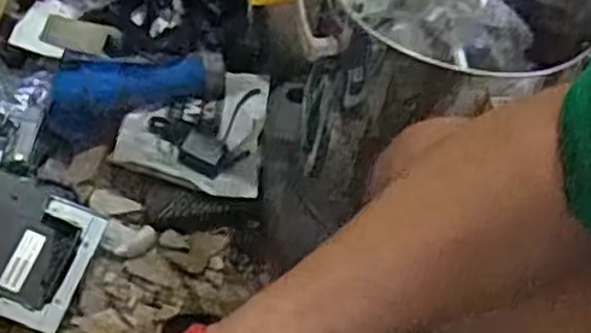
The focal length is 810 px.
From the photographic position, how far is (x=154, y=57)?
1118mm

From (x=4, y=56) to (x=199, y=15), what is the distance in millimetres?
277

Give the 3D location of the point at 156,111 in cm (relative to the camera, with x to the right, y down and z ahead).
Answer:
(-19.0, -7.5, 109.7)

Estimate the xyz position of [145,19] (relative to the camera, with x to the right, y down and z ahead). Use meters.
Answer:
(-0.216, -0.210, 1.148)

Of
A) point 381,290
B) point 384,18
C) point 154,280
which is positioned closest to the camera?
point 381,290

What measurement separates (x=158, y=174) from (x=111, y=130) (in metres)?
0.10

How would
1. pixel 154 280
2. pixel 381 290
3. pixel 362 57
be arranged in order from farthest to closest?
1. pixel 362 57
2. pixel 154 280
3. pixel 381 290

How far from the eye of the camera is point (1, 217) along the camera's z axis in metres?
0.99

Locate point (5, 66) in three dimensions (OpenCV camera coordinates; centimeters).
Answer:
(-38.6, -13.2, 105.7)

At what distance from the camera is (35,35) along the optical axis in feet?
3.52

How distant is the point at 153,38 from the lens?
1.15m

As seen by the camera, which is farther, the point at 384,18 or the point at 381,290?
the point at 384,18

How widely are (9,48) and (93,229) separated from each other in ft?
0.93

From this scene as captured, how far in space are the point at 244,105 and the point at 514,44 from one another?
14.85 inches

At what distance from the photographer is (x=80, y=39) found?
108.9 cm

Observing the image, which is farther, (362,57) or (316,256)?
(362,57)

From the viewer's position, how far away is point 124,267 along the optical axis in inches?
40.08

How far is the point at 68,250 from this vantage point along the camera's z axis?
97.4 centimetres

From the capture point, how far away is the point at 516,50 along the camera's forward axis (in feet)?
3.02

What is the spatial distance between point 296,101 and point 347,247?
680mm

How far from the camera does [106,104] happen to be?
42.76 inches

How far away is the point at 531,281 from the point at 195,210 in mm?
662

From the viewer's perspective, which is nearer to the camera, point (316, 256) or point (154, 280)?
point (316, 256)
